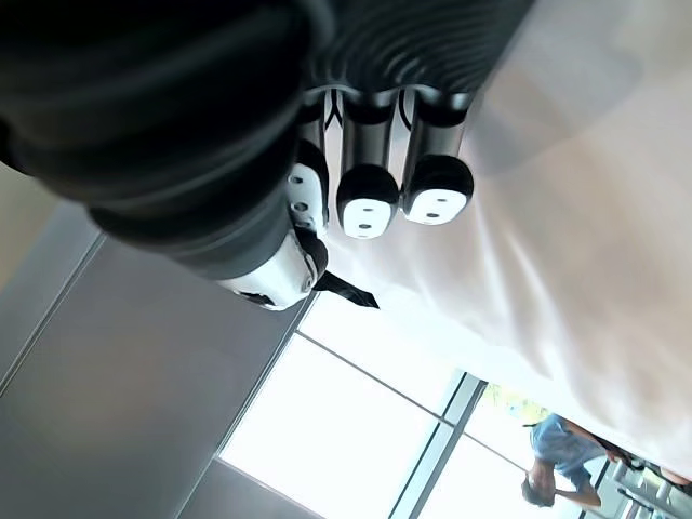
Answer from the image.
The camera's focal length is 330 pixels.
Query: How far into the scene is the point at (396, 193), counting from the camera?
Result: 11.2 cm
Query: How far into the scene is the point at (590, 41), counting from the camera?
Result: 9.1 cm
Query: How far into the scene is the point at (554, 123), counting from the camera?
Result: 11.4 cm
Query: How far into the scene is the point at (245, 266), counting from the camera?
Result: 8.6 cm
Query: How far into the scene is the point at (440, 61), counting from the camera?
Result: 7.2 cm
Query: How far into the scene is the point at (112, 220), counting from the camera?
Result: 6.4 cm
